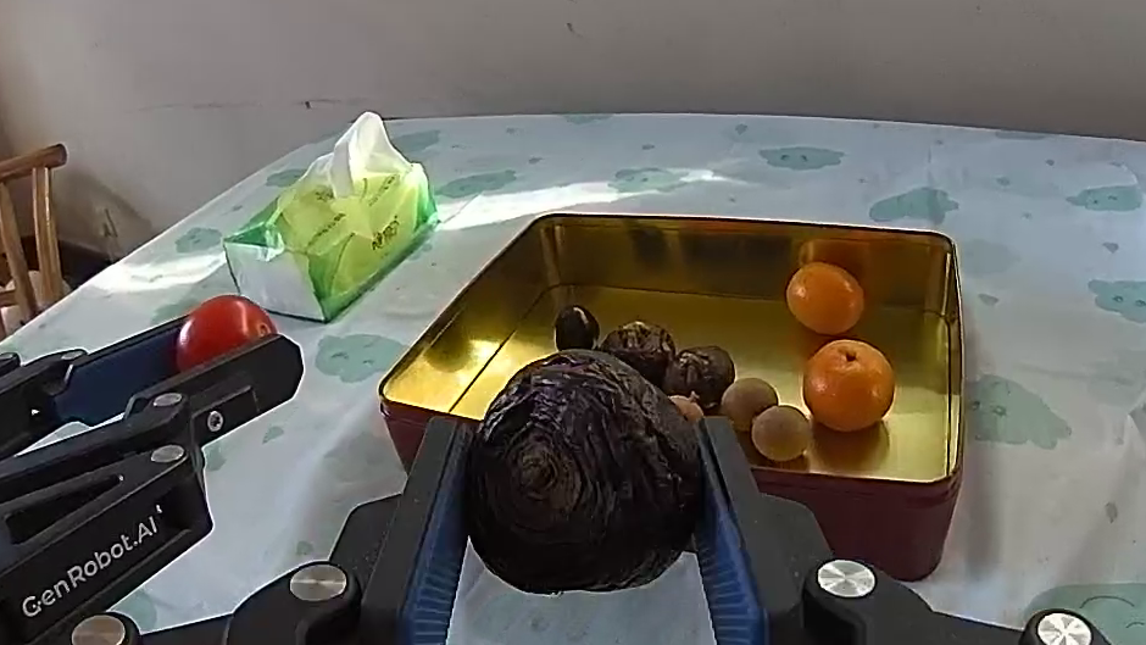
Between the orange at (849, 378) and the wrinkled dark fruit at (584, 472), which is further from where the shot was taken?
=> the orange
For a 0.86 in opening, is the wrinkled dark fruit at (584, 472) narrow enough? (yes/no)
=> no
